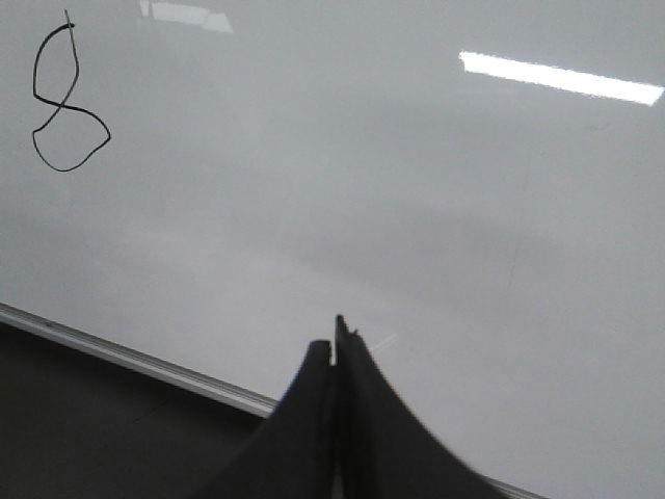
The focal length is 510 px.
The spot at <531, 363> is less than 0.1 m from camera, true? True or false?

False.

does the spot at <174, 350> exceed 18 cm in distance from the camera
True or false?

True.

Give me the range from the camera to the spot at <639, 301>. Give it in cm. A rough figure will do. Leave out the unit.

30

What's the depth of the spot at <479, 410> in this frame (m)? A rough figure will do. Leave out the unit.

0.35

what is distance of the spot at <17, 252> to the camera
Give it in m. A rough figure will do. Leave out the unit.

0.44

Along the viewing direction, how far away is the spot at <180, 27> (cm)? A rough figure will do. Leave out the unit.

35

